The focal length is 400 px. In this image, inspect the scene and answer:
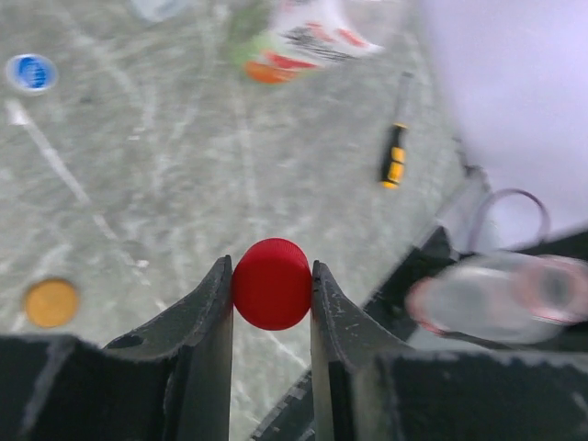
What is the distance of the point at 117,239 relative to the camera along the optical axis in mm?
375

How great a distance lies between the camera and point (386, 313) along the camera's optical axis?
24.67 inches

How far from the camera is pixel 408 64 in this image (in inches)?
25.69

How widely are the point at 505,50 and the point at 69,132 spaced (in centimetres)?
66.9

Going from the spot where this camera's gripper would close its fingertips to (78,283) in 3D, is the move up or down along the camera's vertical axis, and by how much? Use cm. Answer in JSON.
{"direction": "down", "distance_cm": 3.8}

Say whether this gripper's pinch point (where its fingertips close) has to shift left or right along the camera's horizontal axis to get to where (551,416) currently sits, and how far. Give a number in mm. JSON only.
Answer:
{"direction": "right", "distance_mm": 26}

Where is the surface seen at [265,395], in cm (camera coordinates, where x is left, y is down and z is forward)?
(3.5, 21.8, 49.2)

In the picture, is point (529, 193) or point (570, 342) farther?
point (529, 193)

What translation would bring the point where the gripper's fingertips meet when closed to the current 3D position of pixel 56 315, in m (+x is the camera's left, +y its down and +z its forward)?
(0.197, 0.063, 0.187)

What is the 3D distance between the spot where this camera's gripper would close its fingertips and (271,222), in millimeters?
340

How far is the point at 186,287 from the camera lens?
42.0cm

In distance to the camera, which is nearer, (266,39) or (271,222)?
(266,39)

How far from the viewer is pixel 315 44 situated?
352mm

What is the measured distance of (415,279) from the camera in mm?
656

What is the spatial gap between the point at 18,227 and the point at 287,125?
306 millimetres

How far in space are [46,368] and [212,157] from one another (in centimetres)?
41.6

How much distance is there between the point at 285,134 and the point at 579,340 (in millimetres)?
364

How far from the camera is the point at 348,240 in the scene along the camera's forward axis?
57.7cm

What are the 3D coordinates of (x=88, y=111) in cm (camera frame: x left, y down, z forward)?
(18.5, -9.8, 35.6)

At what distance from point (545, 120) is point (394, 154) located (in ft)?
0.997

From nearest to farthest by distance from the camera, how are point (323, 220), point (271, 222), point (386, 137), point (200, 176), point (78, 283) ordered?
point (78, 283) < point (200, 176) < point (271, 222) < point (323, 220) < point (386, 137)

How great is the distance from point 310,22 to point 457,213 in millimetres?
548

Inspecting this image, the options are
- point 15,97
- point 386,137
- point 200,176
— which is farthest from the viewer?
point 386,137

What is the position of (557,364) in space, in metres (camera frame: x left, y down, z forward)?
(-0.022, 0.012, 0.033)

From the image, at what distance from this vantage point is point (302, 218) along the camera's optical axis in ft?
1.705

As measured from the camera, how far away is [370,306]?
609 mm

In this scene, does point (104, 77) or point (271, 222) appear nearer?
point (104, 77)
